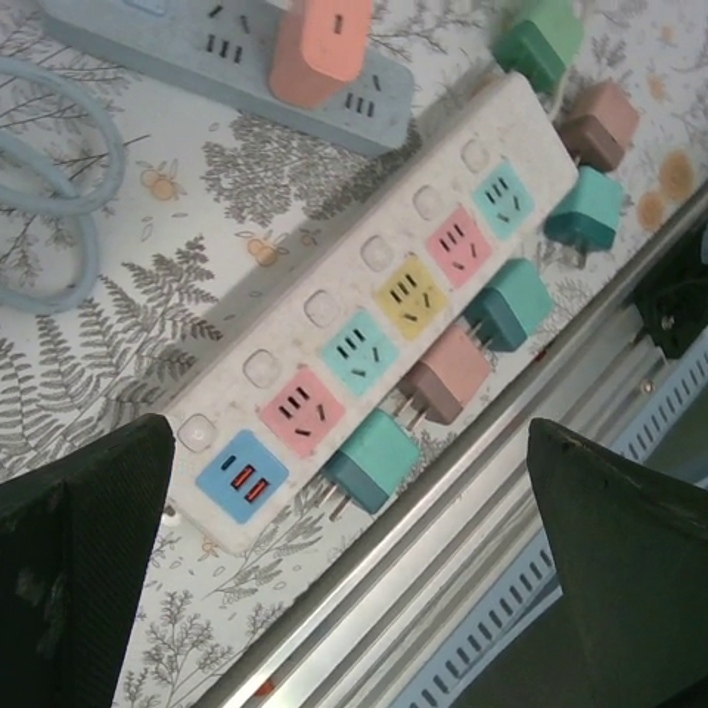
Q: Would it be correct to say the dark teal plug seen at (x=581, y=221) sits farther from the lens than the pink plug seen at (x=323, y=33)? Return JSON.
A: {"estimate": "yes"}
Q: Pushing the dark teal plug seen at (x=581, y=221) rightward: does that bring it nearer the image centre? Return JSON.
A: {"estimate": "no"}
Q: In the camera image, which one lacks the other on its right side: the socket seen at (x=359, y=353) or the dark teal plug seen at (x=581, y=221)? Return JSON.
A: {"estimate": "the dark teal plug"}
Q: Using screen coordinates where y increases downward, is the dy needed to move a cursor from the dark teal plug seen at (x=581, y=221) to the white power strip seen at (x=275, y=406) positive or negative? Return JSON.
A: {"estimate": "positive"}
Q: Does the white power strip need a smaller clear spot on the shelf than the socket before the robot sets it down? Return JSON.
A: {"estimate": "no"}
Q: A tool is carried from the green plug seen at (x=540, y=44) straight over to the pink plug seen at (x=323, y=33). Does it head right or left in the picture? Return JSON.
A: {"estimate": "left"}
